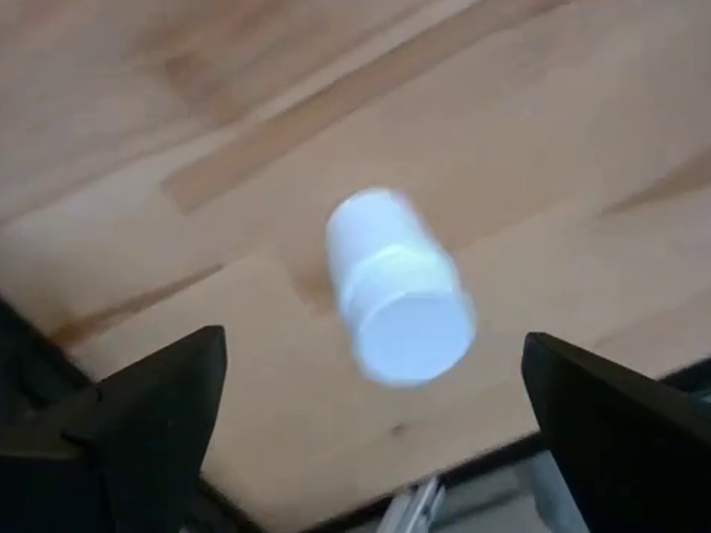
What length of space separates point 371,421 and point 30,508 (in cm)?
23.9

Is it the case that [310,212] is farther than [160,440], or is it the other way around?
[310,212]

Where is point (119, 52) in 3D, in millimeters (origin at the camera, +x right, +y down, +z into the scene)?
(-79, -71, 156)

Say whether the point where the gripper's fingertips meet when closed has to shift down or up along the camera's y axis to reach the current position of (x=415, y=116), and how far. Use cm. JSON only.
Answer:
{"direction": "up", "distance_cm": 7.7}

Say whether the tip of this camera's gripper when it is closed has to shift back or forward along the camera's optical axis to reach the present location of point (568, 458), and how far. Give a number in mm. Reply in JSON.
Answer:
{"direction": "back", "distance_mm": 18}

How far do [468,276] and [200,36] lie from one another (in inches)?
5.92

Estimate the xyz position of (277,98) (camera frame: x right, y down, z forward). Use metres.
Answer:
(-0.028, -0.061, 0.172)

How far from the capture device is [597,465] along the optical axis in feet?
0.274

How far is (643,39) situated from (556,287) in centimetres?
11.3

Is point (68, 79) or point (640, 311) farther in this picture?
point (640, 311)

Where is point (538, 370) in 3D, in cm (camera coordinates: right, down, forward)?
(3.8, 2.2, 10.2)

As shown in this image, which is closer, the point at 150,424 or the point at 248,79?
the point at 150,424

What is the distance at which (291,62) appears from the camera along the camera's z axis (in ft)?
0.547

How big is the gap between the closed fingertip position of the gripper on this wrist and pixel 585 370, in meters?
0.042

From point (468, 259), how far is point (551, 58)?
8.8 cm

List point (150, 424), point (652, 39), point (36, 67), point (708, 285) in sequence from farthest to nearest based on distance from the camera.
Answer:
1. point (708, 285)
2. point (652, 39)
3. point (36, 67)
4. point (150, 424)

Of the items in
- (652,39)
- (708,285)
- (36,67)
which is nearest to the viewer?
(36,67)

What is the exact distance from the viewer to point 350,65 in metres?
0.171

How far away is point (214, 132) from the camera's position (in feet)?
0.572

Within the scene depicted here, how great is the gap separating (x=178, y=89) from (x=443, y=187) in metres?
0.109

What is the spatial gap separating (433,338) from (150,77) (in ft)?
0.420

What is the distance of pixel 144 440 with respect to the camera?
0.228 feet

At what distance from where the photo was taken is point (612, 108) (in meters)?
0.196

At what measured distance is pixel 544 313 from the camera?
250 mm

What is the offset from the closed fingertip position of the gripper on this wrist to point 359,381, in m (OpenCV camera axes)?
(-0.004, 0.041, 0.144)

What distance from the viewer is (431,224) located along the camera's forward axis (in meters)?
0.210

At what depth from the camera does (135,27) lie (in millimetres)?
153
